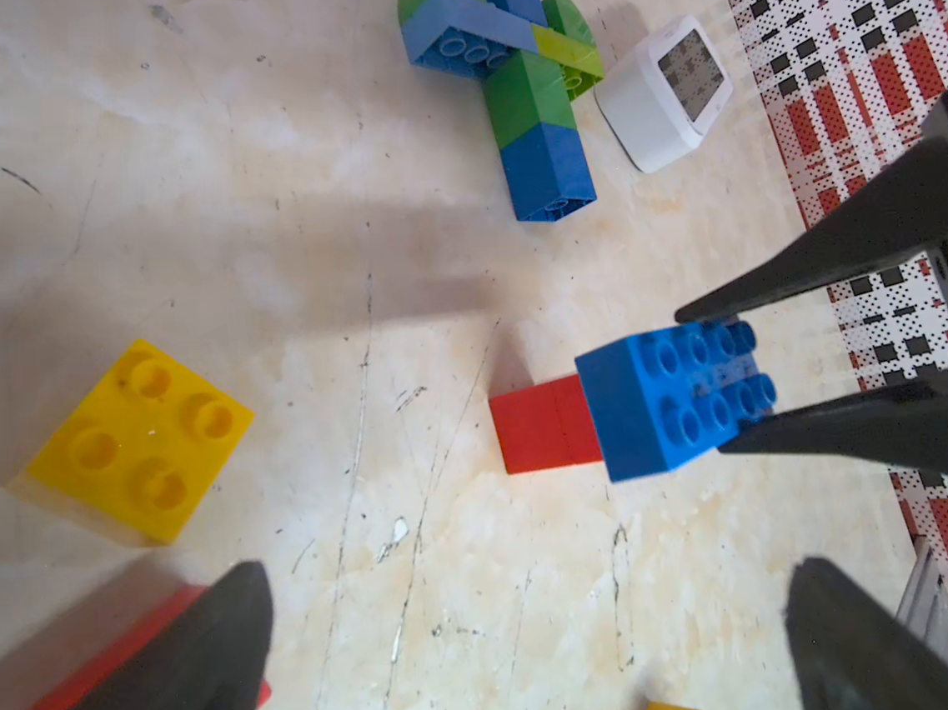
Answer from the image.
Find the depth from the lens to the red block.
9.1 inches
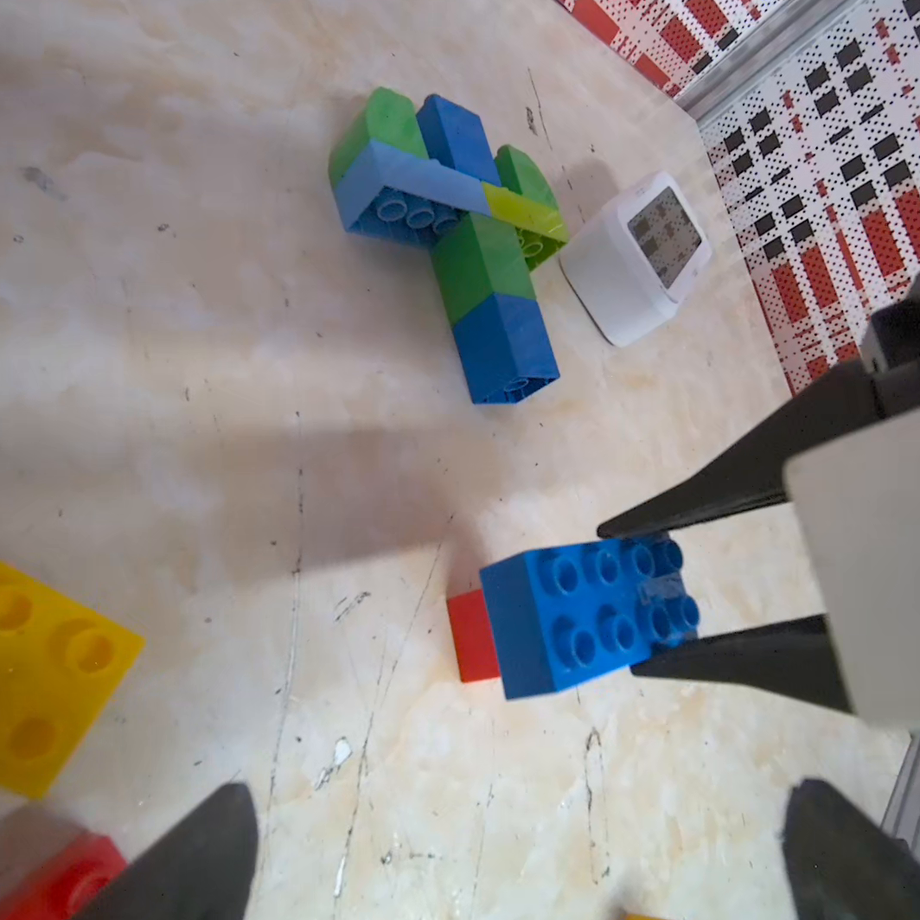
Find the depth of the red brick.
9.0 inches
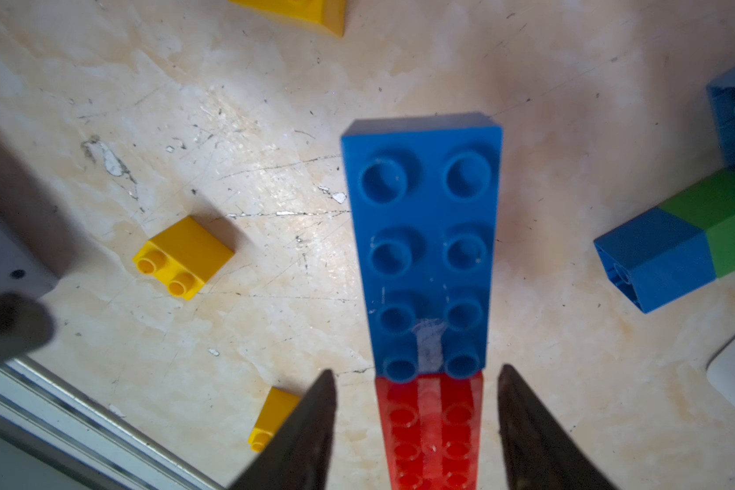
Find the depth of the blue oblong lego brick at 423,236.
2.5 inches
